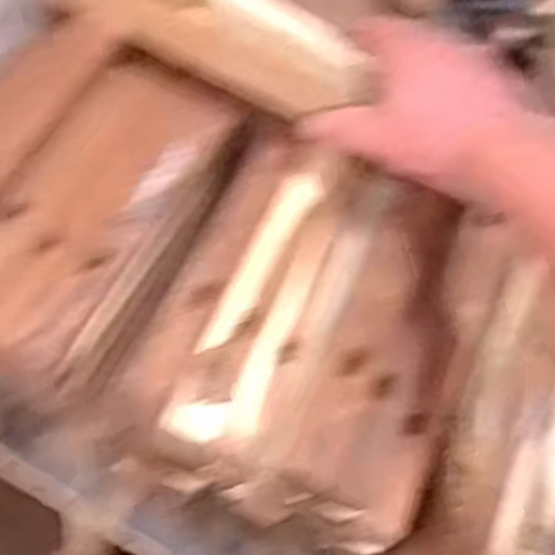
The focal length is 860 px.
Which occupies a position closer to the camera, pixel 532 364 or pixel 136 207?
pixel 136 207

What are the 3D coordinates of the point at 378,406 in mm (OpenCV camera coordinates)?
(58, 75, 498)

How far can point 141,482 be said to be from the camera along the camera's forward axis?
0.582 metres

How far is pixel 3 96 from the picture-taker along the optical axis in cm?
51.8

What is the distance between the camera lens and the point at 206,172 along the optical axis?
1.864ft

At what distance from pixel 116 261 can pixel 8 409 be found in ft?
0.540

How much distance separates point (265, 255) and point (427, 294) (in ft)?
0.334

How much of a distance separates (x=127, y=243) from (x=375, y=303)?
0.508ft

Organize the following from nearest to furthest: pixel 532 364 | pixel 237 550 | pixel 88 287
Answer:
pixel 88 287 → pixel 237 550 → pixel 532 364

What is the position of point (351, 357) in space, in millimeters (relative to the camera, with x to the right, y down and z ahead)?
(41, 46, 489)

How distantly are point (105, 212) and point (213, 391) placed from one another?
0.455 ft

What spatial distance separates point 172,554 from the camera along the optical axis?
1.900 feet

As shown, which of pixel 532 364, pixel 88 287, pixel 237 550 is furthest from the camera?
pixel 532 364

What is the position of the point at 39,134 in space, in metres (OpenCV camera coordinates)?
(-0.146, -0.087, 0.525)

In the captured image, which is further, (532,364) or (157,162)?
(532,364)

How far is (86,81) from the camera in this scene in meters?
0.547

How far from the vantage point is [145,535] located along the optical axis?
577 millimetres

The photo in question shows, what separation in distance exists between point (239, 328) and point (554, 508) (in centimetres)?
28.4

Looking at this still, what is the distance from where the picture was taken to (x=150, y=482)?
583 mm

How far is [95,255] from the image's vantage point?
0.516m

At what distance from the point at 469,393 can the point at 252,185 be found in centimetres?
23.1

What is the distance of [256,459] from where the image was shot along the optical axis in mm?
469
